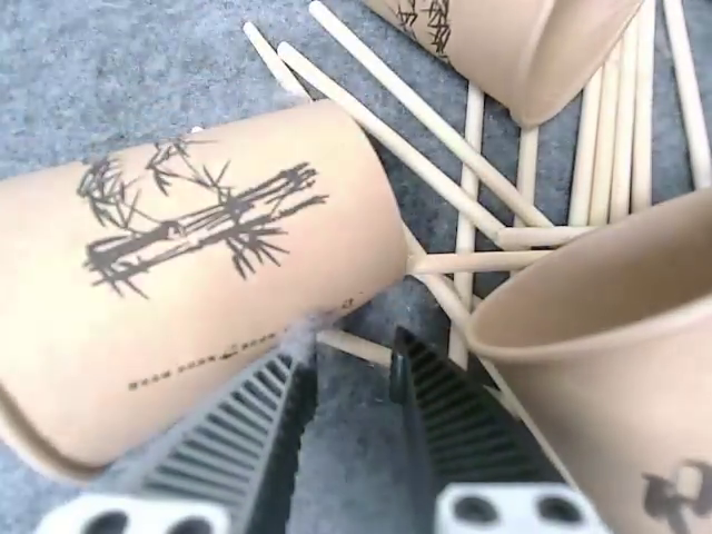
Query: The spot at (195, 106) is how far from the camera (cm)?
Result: 18.2
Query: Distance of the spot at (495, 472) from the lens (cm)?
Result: 8.2
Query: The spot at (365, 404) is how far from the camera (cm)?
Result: 15.1
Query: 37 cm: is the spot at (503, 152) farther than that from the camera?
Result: no
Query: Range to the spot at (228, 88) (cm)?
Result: 18.4
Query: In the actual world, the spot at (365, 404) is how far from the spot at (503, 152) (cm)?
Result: 9.7
